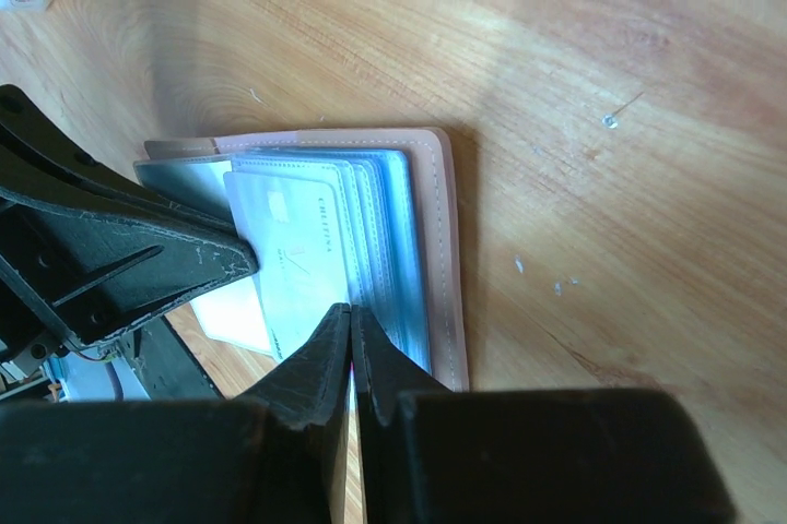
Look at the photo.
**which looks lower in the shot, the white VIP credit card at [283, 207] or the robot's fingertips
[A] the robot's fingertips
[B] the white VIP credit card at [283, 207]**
[A]

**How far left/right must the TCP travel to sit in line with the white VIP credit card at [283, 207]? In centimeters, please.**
Left: 1.9 cm

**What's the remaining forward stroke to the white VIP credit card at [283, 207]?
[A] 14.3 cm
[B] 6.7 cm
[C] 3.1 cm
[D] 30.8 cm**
[C]

